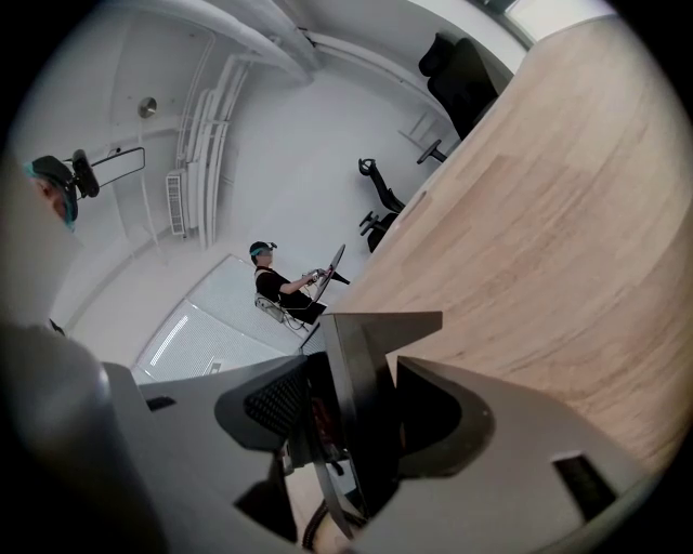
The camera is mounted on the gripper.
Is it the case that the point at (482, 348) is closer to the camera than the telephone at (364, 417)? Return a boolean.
False
